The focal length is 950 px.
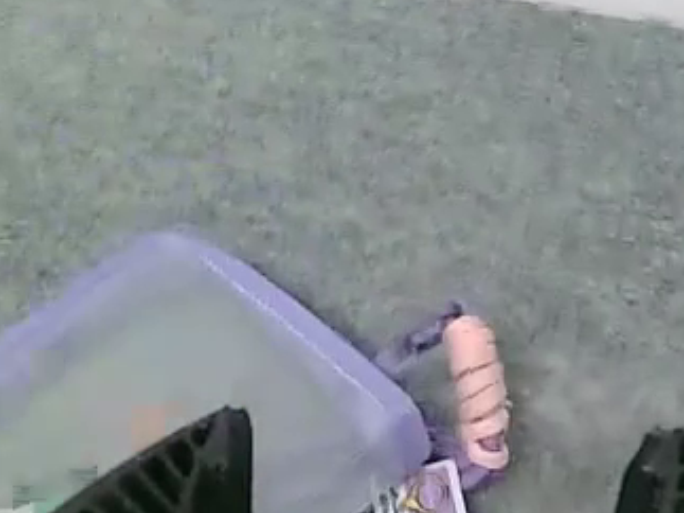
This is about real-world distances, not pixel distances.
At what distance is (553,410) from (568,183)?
0.109 meters

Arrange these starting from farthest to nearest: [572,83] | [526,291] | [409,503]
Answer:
[572,83] > [526,291] > [409,503]

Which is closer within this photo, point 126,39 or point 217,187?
point 217,187

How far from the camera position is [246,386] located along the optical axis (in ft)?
1.095

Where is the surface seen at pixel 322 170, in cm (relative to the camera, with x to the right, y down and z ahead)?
(-0.8, -3.6, 40.1)

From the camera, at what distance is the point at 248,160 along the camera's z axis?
0.405m

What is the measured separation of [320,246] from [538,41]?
0.534ft

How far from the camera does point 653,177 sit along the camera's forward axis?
0.397m

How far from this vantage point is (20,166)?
0.405 metres

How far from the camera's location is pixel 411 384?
0.335 m

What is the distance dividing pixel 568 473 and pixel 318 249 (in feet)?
0.415

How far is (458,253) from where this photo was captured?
0.372 m

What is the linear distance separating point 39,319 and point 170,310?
0.049m

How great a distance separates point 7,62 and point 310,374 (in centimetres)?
22.8

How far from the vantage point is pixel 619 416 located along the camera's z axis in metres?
0.327

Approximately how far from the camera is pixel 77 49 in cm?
45.4

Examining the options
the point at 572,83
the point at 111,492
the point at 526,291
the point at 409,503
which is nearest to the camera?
the point at 111,492

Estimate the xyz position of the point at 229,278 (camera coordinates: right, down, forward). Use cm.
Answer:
(-4.3, 0.8, 36.1)

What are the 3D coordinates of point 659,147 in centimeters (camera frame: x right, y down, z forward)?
(13.5, -4.6, 40.8)

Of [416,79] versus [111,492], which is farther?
[416,79]

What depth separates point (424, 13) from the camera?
0.469 m

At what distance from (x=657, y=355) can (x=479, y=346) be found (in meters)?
0.073
